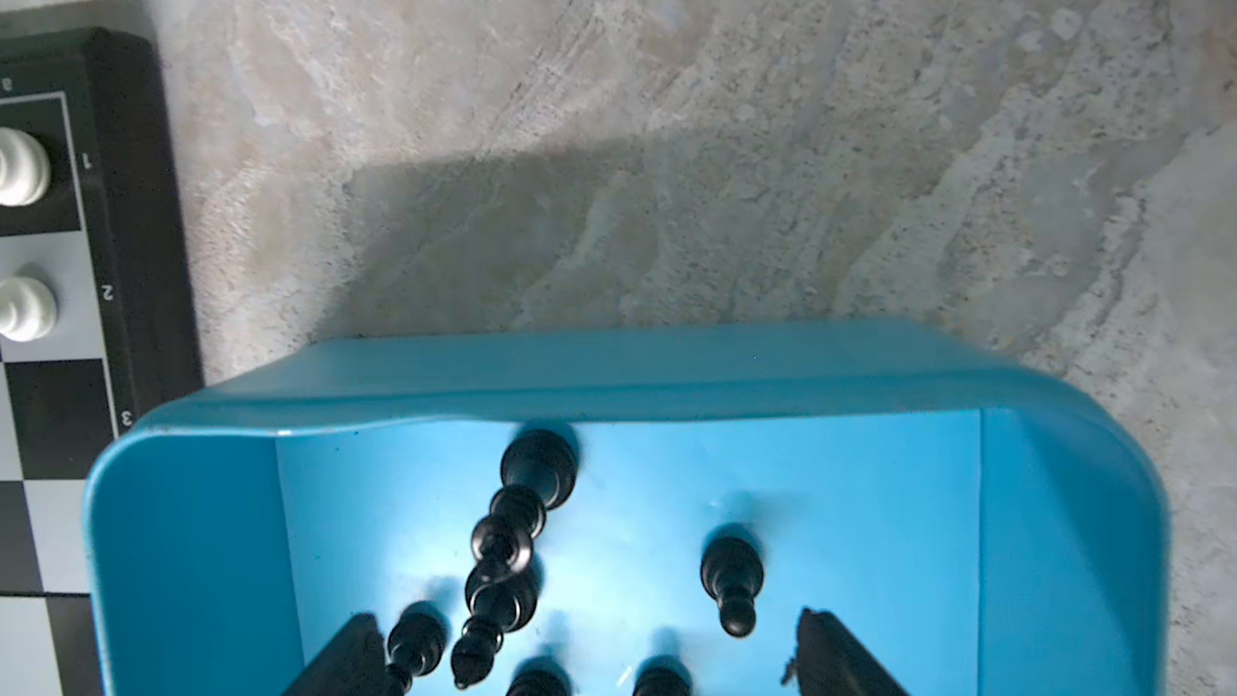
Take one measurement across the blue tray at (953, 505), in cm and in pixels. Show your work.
Physical size ≈ 18.1 cm
Opposite edges: (95, 587), (1166, 582)
Apparent size = √((1166 − 95)² + (587 − 582)²) = 1071 px
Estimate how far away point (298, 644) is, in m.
0.17
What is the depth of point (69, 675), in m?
0.17
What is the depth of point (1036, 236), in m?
0.14
